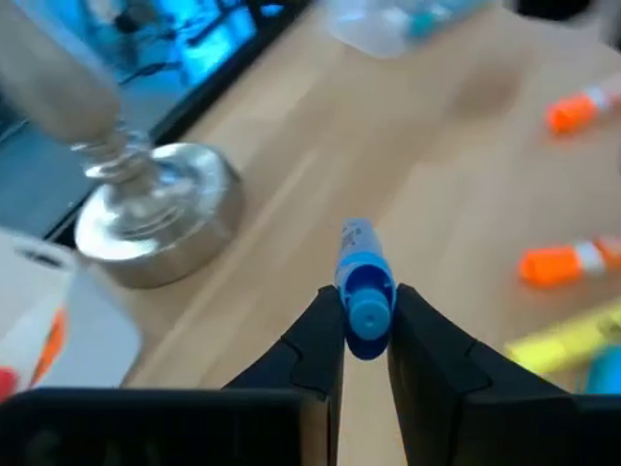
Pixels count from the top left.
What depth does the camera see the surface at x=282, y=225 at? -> Depth: 32 centimetres.
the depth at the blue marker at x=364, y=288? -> Approximately 10 centimetres.
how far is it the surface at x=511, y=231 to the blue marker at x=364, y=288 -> About 20 centimetres, straight-line.
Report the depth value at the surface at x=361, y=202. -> It's roughly 31 centimetres from the lens.
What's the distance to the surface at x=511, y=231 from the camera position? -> The surface at x=511, y=231 sits about 26 centimetres away.
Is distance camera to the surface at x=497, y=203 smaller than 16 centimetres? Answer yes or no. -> no
